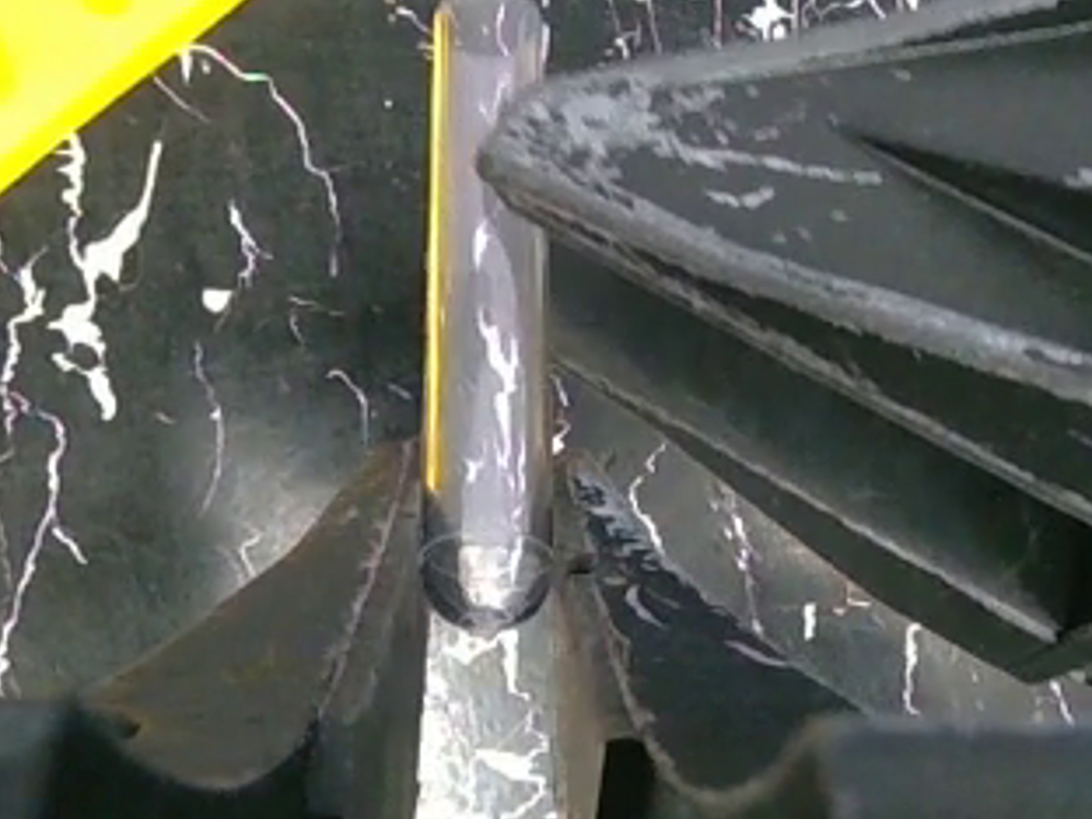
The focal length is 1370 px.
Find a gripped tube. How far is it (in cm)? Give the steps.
Location: (484, 414)
Opposite edges: (428, 309), (544, 309)
Apparent size = 544 - 428 = 116 px
True size ≈ 1.2 cm
Distance from the camera = focal length × true size / apparent size = 1370 × 1.2 / 116 = 14.2 cm
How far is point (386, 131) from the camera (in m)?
0.332
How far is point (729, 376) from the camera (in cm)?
15.9
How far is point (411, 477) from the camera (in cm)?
13.5
